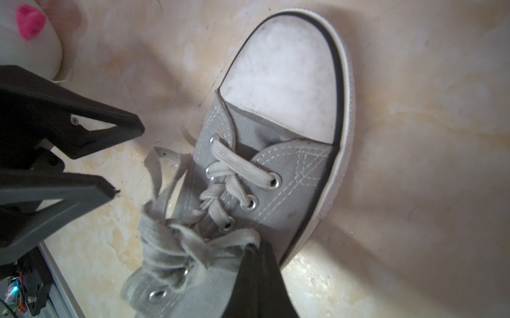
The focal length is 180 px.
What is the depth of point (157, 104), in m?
0.182
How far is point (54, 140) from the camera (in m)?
0.140
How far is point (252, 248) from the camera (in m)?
0.087
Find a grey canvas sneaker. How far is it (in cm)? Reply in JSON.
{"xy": [263, 171], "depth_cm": 9.0}
